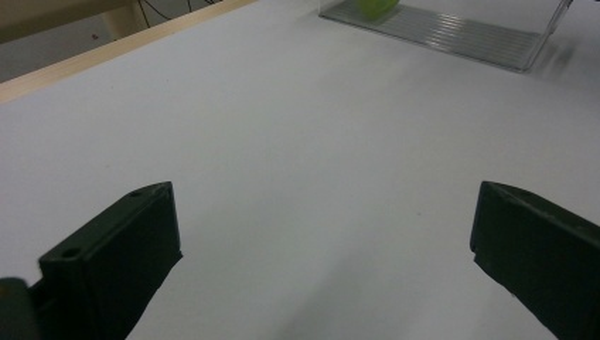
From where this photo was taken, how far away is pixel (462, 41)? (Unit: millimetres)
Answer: 344 millimetres from the camera.
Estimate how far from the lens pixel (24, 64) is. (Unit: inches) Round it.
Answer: The camera is 62 inches from pixel (24, 64).
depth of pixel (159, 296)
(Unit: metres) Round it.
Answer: Somewhere near 0.16 metres.
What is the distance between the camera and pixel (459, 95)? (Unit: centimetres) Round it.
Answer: That's 28 centimetres.
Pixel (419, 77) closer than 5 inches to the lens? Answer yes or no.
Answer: no
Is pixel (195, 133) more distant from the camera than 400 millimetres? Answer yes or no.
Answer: no
